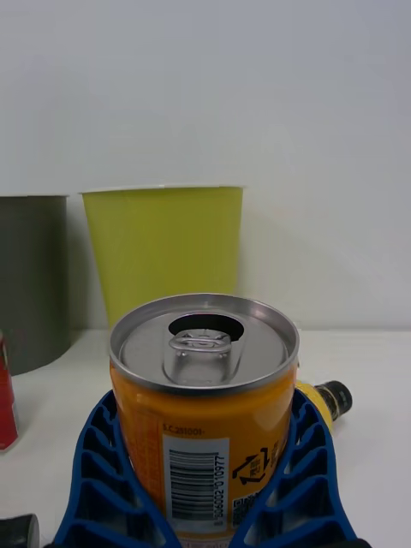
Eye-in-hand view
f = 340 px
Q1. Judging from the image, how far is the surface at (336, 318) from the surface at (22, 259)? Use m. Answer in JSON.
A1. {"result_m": 0.468}

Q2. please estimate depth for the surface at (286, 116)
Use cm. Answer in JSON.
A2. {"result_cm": 46.8}

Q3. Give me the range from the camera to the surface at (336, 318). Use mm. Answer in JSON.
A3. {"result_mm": 546}

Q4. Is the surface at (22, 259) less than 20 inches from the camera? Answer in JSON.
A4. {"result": true}

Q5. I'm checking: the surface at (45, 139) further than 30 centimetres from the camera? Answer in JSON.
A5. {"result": true}

